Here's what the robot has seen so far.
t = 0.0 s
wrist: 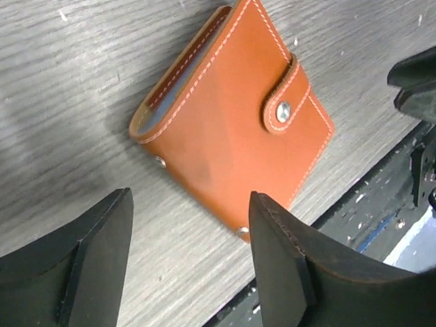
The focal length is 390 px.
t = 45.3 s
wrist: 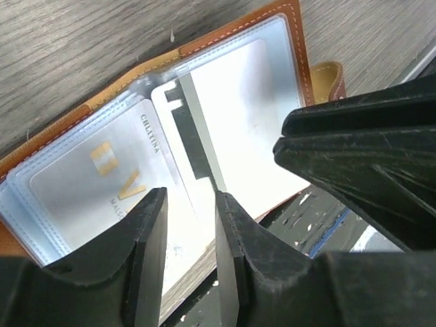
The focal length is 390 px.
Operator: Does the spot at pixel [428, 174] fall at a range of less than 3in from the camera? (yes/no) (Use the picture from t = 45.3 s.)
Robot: no
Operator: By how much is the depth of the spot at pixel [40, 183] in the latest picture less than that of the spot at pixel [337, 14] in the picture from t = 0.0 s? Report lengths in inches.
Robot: 4.1
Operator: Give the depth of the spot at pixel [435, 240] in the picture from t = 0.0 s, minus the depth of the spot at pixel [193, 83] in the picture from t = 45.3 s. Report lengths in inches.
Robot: 13.5
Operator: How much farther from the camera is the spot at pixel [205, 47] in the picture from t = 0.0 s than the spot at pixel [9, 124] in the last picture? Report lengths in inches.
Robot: 1.1
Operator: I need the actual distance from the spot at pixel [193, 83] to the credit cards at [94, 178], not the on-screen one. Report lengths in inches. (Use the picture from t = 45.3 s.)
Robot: 2.1
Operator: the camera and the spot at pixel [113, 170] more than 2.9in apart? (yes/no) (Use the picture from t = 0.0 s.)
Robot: yes
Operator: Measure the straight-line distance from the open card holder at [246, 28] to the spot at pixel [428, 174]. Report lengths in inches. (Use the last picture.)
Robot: 3.4
